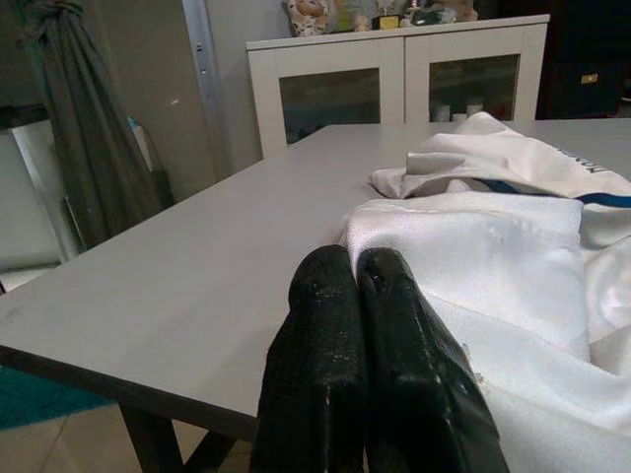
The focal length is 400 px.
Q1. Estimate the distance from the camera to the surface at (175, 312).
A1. 247 mm

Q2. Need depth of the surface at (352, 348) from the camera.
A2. 62 mm

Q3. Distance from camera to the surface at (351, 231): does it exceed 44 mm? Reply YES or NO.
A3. YES

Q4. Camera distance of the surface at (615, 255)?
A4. 186 mm

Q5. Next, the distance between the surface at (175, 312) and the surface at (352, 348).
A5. 211 mm

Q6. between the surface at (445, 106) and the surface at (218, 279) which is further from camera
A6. The surface at (445, 106)

